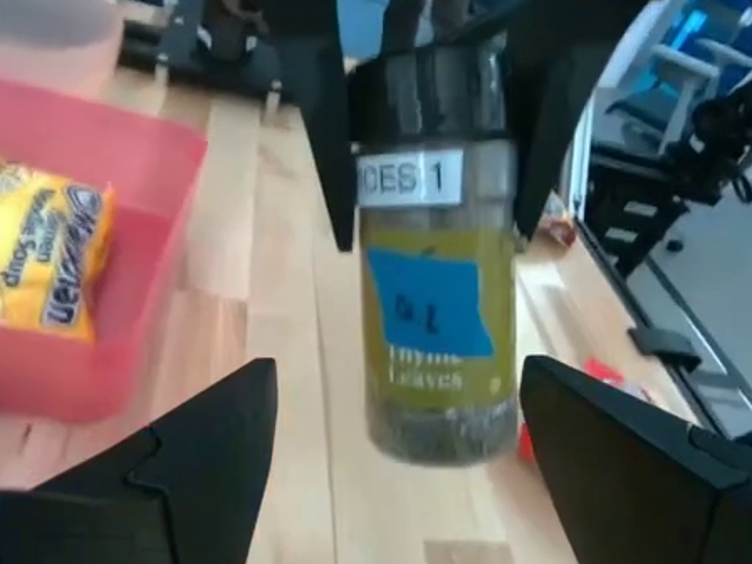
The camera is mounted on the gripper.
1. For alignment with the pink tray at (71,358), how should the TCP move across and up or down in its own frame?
left: 12.2 cm, down: 4.2 cm
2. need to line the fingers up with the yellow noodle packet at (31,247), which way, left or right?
left
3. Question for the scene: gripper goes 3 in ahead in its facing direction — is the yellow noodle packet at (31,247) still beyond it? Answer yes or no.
yes
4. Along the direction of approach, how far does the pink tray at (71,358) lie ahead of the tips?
9.1 cm
